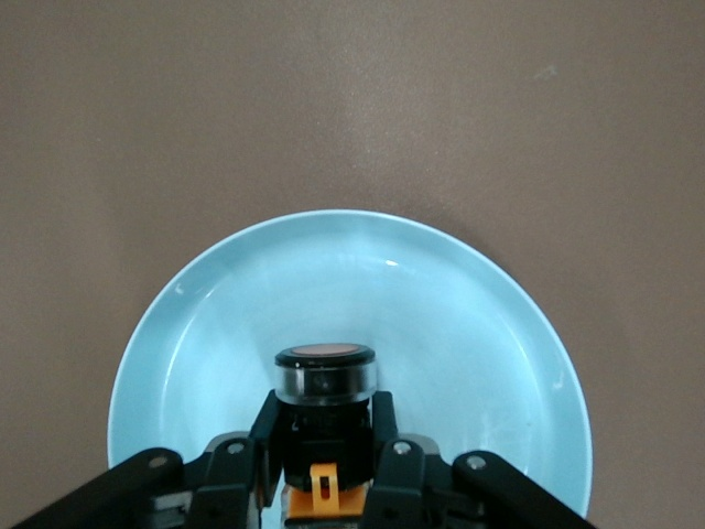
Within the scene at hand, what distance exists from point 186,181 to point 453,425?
153 mm

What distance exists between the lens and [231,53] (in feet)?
0.601

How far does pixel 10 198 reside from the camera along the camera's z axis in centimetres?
19.3

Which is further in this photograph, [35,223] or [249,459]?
[35,223]

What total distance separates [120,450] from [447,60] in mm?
209

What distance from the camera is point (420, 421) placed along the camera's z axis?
17.4 cm

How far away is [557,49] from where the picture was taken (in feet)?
0.562

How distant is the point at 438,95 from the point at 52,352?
0.672 feet

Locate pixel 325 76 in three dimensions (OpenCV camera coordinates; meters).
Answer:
(-0.013, -0.081, 0.180)

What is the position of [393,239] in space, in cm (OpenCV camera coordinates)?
(1.5, -1.2, 16.8)

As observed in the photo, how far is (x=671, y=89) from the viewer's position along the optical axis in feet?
0.551

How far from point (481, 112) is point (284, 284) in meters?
0.108

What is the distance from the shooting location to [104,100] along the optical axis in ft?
0.618

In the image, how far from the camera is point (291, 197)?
18.2 cm

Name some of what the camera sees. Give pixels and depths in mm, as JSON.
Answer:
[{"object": "orange switch", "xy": [325, 380], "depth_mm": 137}, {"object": "light-blue plate", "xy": [463, 332], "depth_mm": 171}]

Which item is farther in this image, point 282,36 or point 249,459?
point 282,36

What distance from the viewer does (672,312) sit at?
0.556ft

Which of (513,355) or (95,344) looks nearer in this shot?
(513,355)
